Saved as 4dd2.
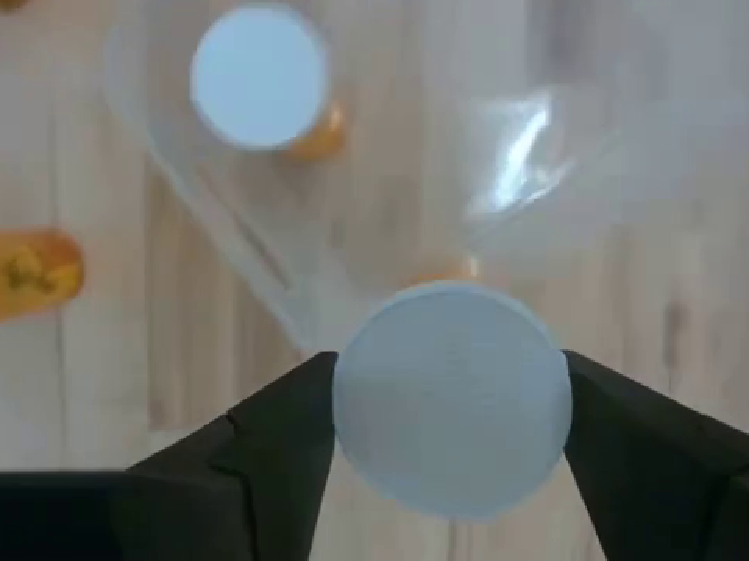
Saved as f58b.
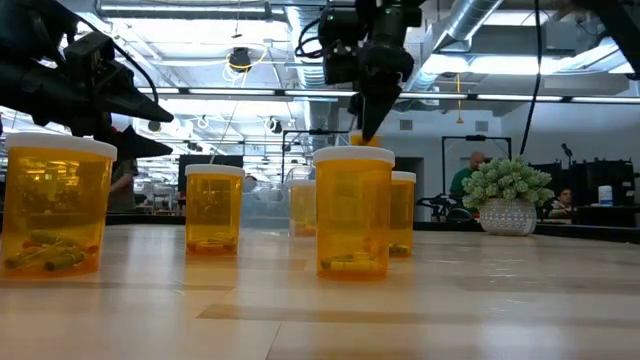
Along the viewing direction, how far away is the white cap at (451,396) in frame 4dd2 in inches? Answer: Somewhere near 3.7 in.
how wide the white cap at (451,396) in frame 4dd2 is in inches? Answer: It's about 1.8 in across.
